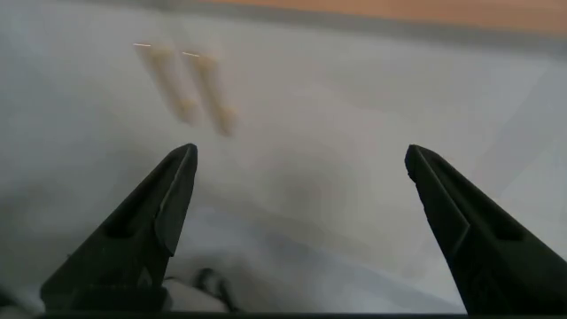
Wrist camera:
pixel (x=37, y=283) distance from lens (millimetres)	794
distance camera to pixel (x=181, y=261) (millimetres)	884
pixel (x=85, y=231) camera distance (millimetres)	883
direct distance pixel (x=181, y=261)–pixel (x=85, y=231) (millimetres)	310
